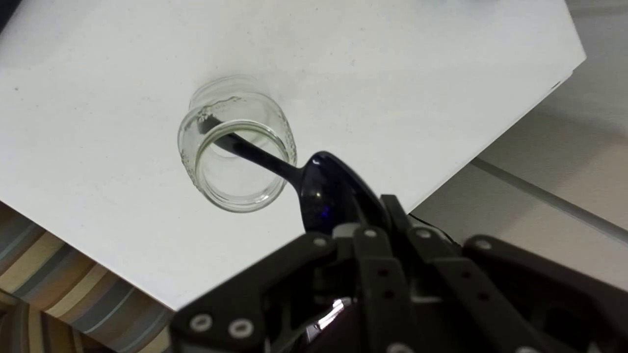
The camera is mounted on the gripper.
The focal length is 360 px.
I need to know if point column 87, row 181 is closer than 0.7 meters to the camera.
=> yes
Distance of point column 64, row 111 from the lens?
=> 0.343 meters
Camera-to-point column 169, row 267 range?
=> 0.429 meters
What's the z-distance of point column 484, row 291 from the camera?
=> 0.091 meters
